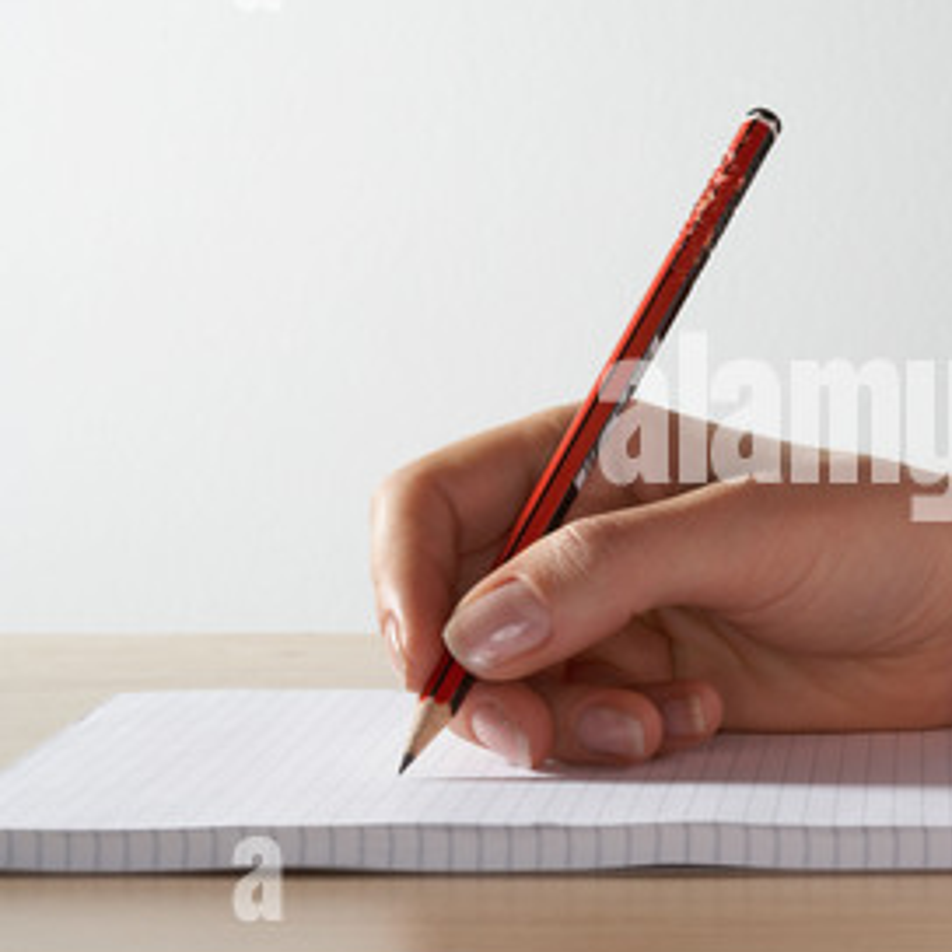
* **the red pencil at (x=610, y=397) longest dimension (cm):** 16.5
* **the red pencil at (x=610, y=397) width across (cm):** 0.7
